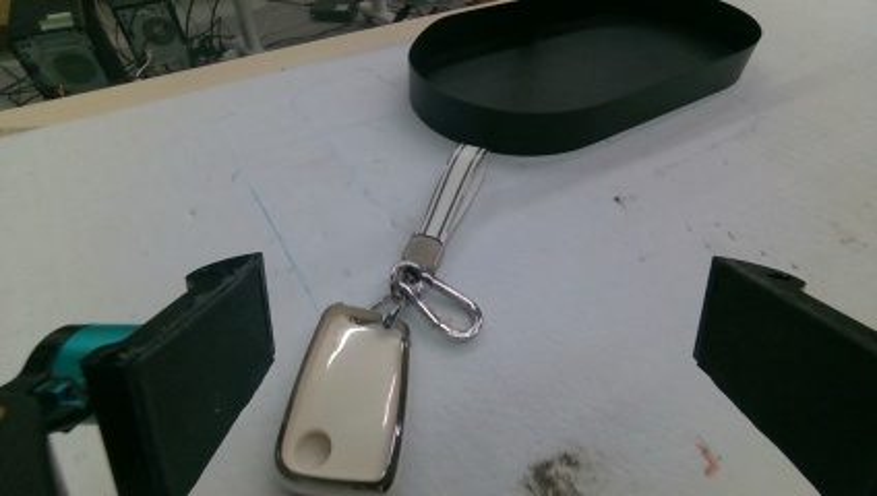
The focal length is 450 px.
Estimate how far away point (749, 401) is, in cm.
8.1
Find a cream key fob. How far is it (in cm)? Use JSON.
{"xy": [340, 439], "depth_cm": 14.6}
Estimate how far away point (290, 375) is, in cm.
17.6
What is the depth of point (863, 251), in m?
0.228
